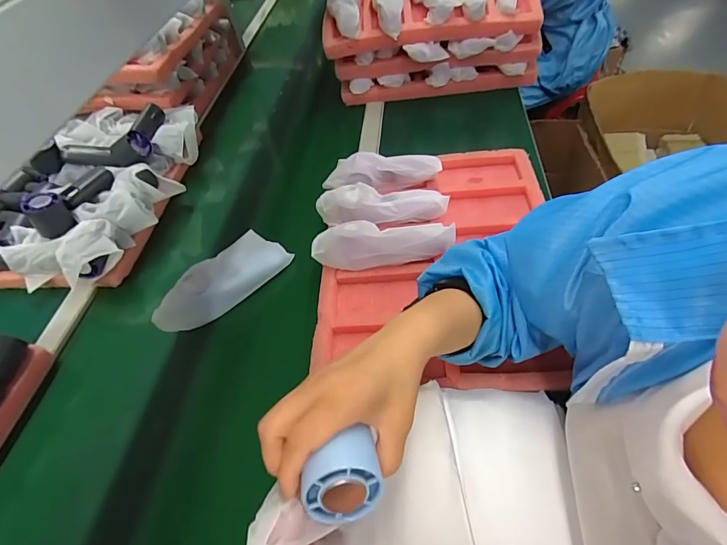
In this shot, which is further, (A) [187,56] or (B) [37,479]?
(A) [187,56]

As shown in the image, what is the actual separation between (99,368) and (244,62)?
3.218 feet

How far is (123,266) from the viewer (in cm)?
67.4

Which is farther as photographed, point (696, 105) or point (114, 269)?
point (696, 105)

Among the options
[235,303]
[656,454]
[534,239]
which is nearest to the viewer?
[656,454]

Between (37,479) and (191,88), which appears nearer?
(37,479)

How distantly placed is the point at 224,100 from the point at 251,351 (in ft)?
3.03

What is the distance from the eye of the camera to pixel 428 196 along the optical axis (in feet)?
1.99

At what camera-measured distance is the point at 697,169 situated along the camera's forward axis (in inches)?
9.38

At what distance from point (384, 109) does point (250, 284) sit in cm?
57.6

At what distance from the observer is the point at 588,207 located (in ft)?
1.02

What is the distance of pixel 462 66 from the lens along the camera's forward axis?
2.833ft

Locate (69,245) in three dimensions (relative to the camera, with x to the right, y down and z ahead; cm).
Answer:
(-44.8, -4.1, 62.7)

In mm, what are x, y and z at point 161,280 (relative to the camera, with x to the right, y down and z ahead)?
(-373, 15, 753)

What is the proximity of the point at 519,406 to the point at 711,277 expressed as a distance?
25.8cm

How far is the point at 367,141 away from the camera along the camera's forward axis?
1.03 m

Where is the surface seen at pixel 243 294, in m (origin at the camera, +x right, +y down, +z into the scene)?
(-0.180, 0.033, 0.612)

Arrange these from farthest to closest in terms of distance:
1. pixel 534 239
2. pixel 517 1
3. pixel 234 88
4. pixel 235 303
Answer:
pixel 234 88, pixel 517 1, pixel 235 303, pixel 534 239

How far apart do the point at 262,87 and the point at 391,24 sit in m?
0.66

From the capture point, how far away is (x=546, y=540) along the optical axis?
0.37 metres

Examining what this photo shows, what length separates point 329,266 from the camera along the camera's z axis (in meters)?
0.58

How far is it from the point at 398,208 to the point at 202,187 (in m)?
0.49

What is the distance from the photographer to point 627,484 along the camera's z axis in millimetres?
272
